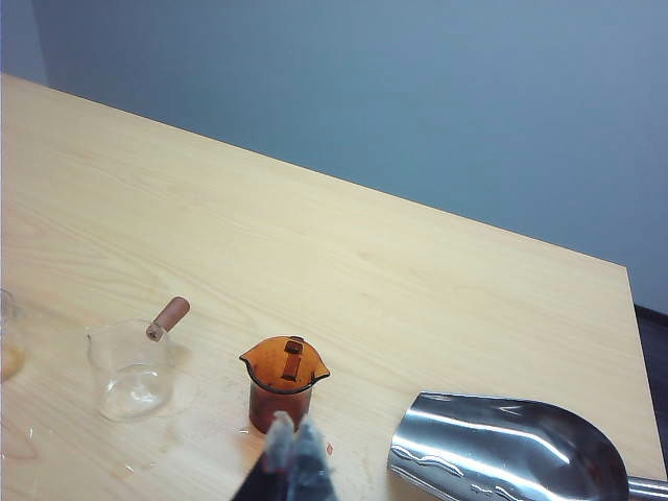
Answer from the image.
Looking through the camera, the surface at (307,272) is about 0.578 metres away.
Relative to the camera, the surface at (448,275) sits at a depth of 0.618 metres.
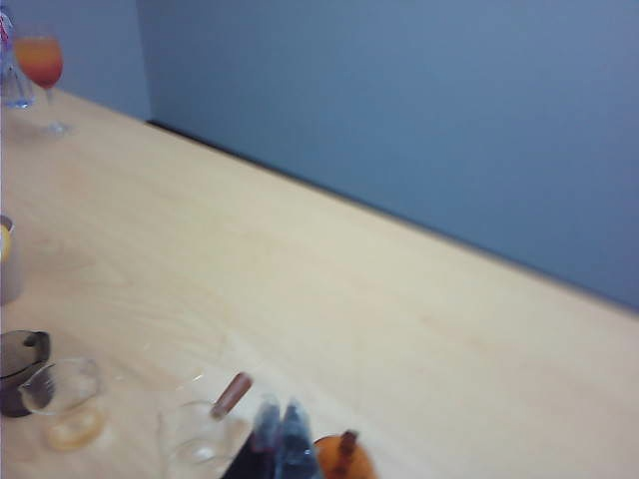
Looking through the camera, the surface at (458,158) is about 1.783 metres away.
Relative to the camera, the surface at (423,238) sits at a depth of 0.753 metres.
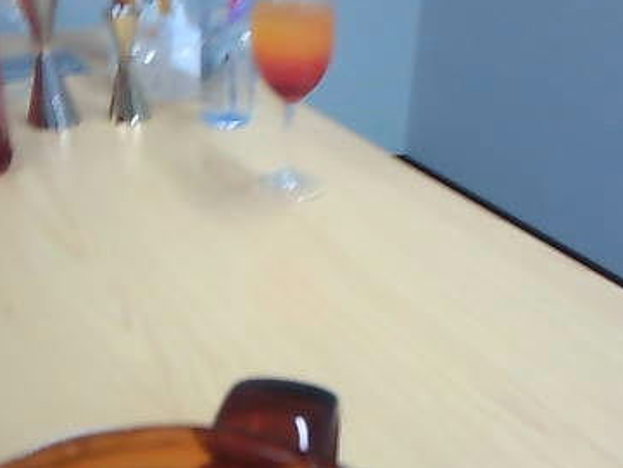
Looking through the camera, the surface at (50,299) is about 0.594 metres away.
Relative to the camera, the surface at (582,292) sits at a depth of 0.647 metres.
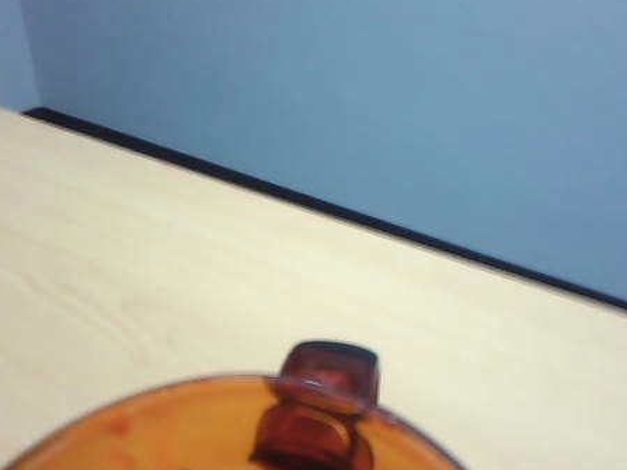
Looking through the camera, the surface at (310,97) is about 1.809 metres away.
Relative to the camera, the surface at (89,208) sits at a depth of 0.580 metres.
